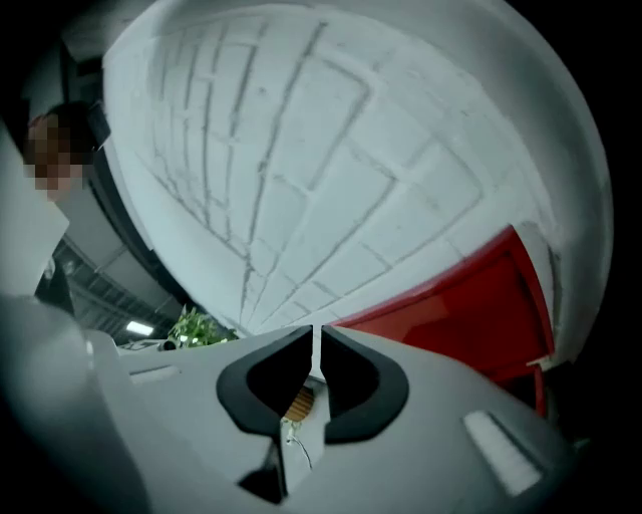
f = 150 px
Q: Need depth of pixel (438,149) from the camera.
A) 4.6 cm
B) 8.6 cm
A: B
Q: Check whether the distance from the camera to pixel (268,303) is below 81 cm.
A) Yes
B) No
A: A
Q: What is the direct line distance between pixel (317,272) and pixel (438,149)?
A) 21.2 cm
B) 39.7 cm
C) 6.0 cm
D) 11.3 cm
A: A
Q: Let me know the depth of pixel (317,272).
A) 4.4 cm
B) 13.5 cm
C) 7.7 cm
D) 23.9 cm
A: D
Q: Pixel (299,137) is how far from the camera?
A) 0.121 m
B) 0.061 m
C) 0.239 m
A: A
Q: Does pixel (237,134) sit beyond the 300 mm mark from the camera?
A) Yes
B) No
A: B
